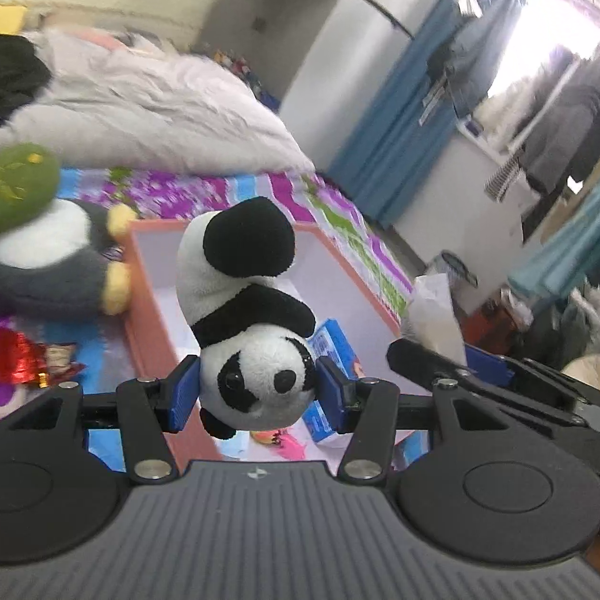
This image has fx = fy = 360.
Input: Tracing a straight line with your finger from the large grey penguin plush seen at <46, 268> toward the small panda plush seen at <250, 328>, do you move left or right?
Output: right
Input: If you removed whichever of the long green plush seen at <17, 183> or the small panda plush seen at <250, 328> is further right in the image, which would remain?
Output: the long green plush
Input: Which direction, right or left, would a camera pan that heads away from the large grey penguin plush seen at <46, 268>?
Output: right
Input: Swinging the camera to the left, is the long green plush seen at <17, 183> lost from view later or earlier than the middle of the current shot?
Output: later
Input: Would a camera move just long enough to touch the small panda plush seen at <250, 328> be too short to touch the long green plush seen at <17, 183>?
Output: yes
